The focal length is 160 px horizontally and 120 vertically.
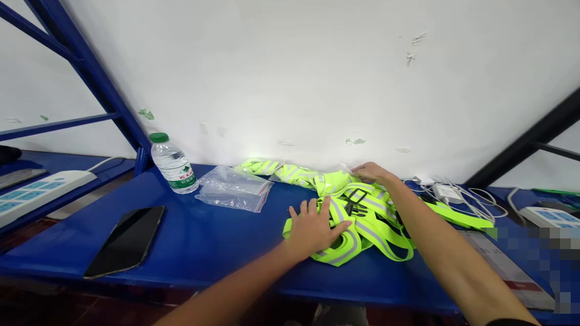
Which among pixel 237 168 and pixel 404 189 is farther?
pixel 237 168

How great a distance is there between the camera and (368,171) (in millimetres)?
420

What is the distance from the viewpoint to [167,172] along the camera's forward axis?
0.40 meters

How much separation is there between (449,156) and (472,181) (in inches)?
5.47

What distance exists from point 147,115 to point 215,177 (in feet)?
1.11

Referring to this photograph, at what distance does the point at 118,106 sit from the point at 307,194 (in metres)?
0.63

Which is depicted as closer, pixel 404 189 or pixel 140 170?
pixel 404 189

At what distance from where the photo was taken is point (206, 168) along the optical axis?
25.98 inches

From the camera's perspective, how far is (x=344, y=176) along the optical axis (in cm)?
48.0

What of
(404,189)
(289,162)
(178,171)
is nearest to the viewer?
(404,189)

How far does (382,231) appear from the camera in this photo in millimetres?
347

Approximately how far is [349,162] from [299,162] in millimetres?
174

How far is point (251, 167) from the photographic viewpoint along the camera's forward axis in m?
0.51

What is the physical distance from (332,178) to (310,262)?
0.852 ft

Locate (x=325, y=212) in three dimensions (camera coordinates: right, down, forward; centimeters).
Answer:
(8.0, 14.5, 36.4)

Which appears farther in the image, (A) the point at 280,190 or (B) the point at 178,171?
(A) the point at 280,190

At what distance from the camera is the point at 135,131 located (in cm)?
51.4

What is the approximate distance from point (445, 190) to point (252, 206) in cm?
58.2

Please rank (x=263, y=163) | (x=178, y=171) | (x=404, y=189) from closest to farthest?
(x=404, y=189) < (x=178, y=171) < (x=263, y=163)

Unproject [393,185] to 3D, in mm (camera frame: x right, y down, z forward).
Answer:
(230, 67, 353)

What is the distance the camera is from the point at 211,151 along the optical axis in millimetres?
584

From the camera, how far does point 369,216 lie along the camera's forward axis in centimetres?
37.5

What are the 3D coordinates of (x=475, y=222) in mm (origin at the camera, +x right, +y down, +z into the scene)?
(452, 192, 385)
